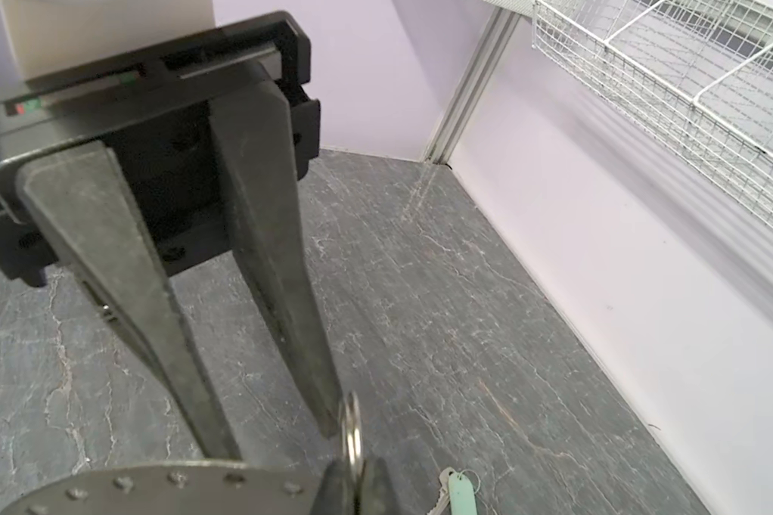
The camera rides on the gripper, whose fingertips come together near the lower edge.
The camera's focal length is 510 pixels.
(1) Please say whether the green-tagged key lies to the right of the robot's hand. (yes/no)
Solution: yes
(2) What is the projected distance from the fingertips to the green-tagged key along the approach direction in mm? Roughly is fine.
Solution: 220 mm.
